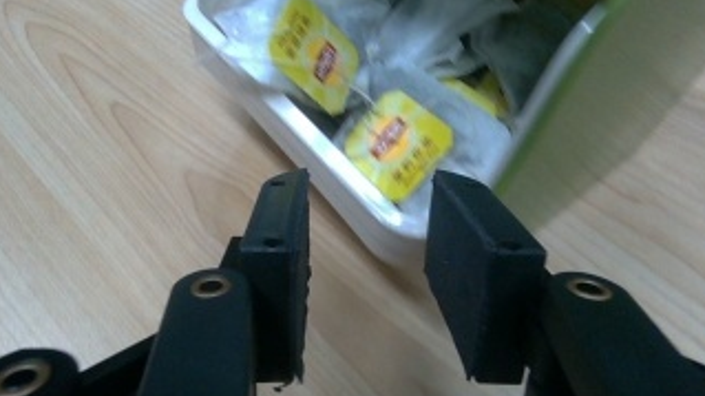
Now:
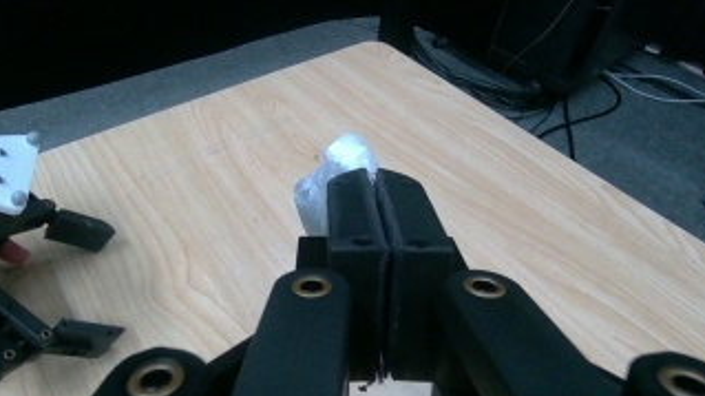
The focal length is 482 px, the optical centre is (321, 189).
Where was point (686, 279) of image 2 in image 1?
out of view
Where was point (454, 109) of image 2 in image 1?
out of view
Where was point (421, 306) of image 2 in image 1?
on the gripper
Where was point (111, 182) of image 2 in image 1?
out of view
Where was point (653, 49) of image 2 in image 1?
out of view
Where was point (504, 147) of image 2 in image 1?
out of view
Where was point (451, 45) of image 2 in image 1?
out of view
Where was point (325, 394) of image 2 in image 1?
on the gripper
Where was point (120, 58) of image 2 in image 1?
out of view
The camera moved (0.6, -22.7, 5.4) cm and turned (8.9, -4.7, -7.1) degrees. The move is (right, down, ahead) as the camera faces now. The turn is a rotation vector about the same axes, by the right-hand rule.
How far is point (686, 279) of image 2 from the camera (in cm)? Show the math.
In image 1: out of view, so can't triangulate
Depth by eye ~ 36.3 cm
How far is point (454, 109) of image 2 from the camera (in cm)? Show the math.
In image 1: out of view, so can't triangulate
Depth by eye ~ 50.6 cm
